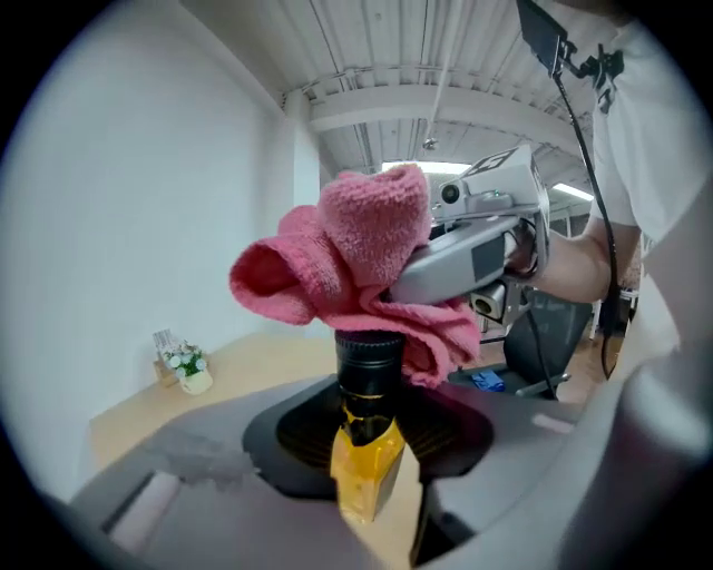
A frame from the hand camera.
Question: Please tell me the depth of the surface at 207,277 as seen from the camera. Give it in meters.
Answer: About 0.712 m

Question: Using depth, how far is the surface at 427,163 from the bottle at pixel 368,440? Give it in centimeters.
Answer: About 237.2 cm

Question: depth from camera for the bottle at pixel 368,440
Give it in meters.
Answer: About 0.070 m

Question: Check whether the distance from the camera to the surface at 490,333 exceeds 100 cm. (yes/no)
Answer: Yes

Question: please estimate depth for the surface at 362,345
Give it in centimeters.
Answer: About 6.3 cm

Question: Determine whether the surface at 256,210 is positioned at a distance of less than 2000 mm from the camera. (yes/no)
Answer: Yes

